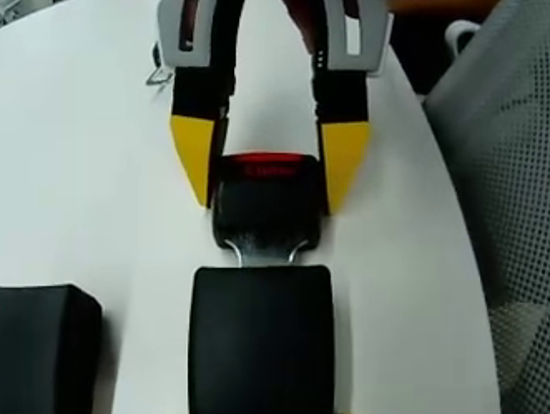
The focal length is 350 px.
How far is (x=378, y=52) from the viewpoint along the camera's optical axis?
0.132m

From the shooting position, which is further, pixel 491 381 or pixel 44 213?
pixel 44 213

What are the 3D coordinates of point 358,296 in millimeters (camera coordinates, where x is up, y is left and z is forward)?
(-37, -35, 141)

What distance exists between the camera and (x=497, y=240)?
17.0 cm

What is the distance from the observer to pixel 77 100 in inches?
9.63

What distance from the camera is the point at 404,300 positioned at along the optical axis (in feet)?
0.458

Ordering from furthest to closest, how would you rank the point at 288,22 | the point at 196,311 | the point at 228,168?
the point at 288,22
the point at 228,168
the point at 196,311

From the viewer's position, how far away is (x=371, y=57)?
5.25 inches

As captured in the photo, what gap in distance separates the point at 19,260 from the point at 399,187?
0.209m

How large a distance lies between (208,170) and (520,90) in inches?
7.33

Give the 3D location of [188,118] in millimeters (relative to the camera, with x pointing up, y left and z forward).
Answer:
(40, 38, 150)

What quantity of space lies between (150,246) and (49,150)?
12.6 centimetres

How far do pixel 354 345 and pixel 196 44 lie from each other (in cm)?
14.1

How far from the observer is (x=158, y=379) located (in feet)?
0.393

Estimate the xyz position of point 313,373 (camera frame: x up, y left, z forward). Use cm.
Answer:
(-4.8, -1.2, 9.3)

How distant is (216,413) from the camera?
8.8 centimetres

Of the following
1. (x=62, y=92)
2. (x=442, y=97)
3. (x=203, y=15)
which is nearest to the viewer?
(x=203, y=15)

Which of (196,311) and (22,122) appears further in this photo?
(22,122)

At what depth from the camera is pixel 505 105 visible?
6.94 inches

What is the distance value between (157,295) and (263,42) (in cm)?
23.2

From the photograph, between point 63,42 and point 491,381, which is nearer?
point 491,381

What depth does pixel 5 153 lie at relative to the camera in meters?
0.212

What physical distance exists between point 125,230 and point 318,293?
4.16 inches
